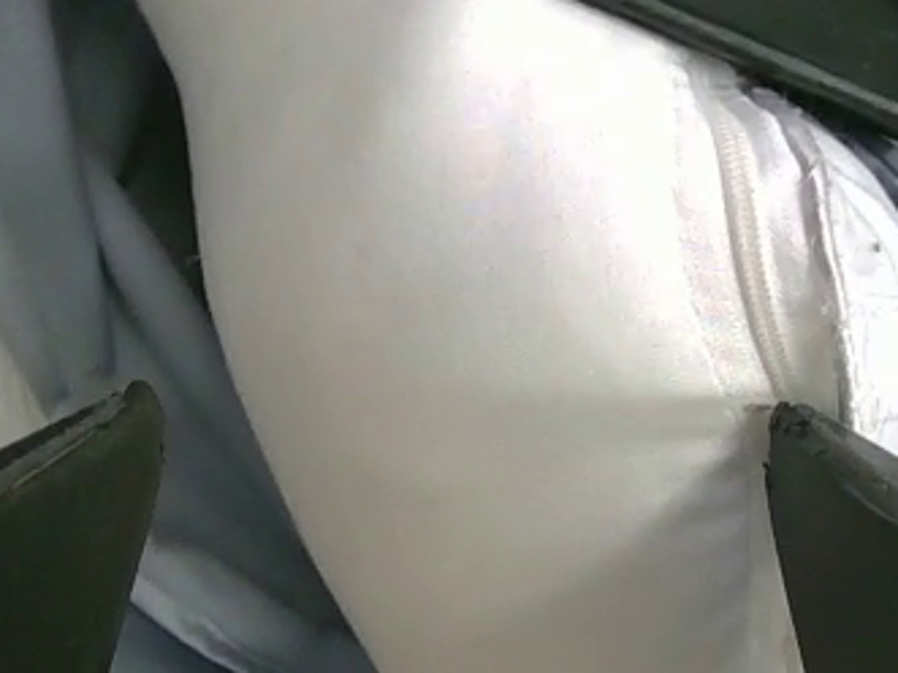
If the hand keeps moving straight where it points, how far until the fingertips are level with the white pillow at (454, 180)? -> 2.3 centimeters.
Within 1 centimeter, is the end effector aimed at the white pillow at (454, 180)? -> Nope.
